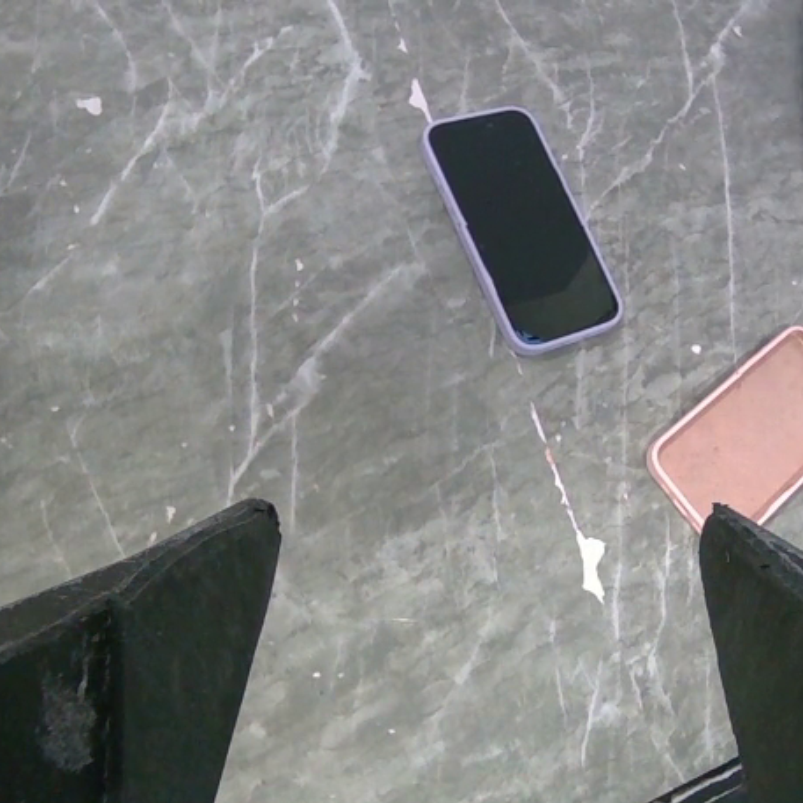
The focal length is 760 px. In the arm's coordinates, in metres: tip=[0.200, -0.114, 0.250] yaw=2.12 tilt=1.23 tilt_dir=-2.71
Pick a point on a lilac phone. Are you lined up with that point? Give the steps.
Lilac phone: at (510, 202)
Spot straight below the gripper: (347, 611)
Error right in the image ≈ 0.073 m
Error up in the image ≈ 0.234 m
Image right, in the arm's axes = (cos(yaw), sin(yaw)) = (cos(2.12), sin(2.12)) = (-0.522, 0.853)
Image up, in the arm's axes = (-sin(yaw), cos(yaw)) = (-0.853, -0.522)
Move = error right × image right + error up × image up = 0.073 × (-0.522, 0.853) + 0.234 × (-0.853, -0.522) = (-0.238, -0.060) m
New position = tip + move = (0.200, -0.114) + (-0.238, -0.060) = (-0.038, -0.174) m
Distance to move = √((-0.238)² + (-0.060)²) = 0.245 m
Lined up (within 0.02 m)? 0.245 ≥ 0.02, so no
